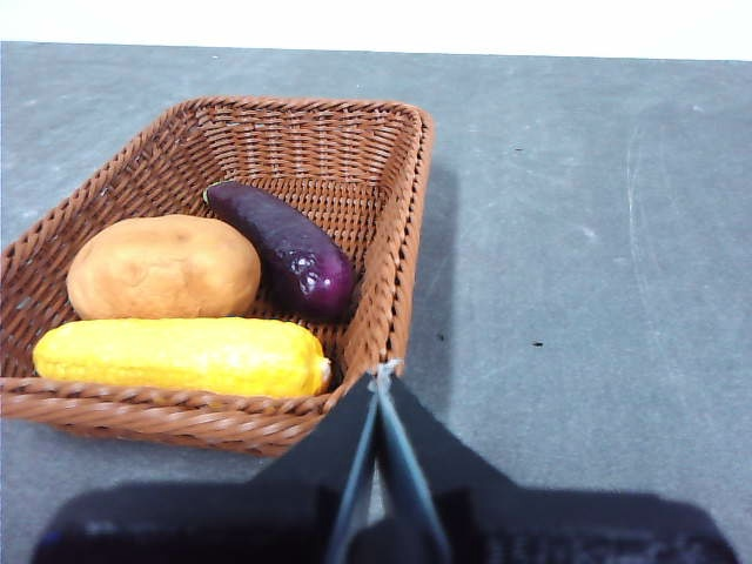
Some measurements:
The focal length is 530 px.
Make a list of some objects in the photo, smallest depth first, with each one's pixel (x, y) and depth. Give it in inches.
- yellow corn cob: [220, 355], 8.4 in
- purple eggplant: [304, 270], 10.3 in
- brown wicker basket: [360, 169], 15.7 in

